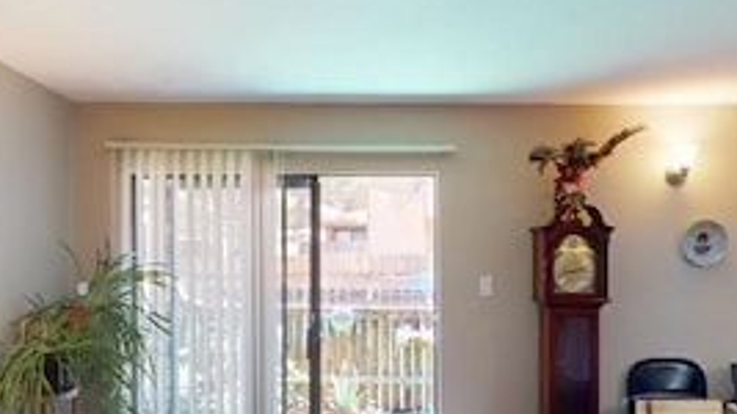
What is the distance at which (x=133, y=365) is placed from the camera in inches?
141

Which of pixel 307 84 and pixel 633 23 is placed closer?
pixel 633 23

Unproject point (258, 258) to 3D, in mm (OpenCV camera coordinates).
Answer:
(-640, 308, 3908)

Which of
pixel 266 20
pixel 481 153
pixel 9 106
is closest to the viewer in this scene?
pixel 266 20

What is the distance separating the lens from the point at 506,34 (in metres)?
2.84

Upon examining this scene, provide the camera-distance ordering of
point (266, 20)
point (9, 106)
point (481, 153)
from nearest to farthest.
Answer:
point (266, 20)
point (9, 106)
point (481, 153)

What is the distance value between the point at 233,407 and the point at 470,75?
2232mm

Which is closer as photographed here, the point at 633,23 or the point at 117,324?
the point at 633,23

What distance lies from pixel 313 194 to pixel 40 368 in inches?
70.0

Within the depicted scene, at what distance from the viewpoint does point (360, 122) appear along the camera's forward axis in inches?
159

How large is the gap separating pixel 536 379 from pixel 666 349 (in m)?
0.78

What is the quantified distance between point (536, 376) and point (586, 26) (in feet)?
6.90

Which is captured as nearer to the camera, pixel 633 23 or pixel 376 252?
pixel 633 23

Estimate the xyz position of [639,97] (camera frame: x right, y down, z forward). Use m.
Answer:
(1.53, -0.60, 3.95)

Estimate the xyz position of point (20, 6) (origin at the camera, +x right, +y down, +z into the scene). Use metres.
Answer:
(-1.27, -0.72, 2.52)

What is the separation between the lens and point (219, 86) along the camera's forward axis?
12.0 feet

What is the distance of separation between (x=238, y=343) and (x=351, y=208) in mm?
1045

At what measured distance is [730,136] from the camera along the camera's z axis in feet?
13.4

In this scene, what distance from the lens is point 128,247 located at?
12.9 ft

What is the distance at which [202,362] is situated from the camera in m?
3.82

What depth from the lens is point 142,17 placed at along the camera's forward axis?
262cm

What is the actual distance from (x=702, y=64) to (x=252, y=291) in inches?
102

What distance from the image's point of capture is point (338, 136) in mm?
4015
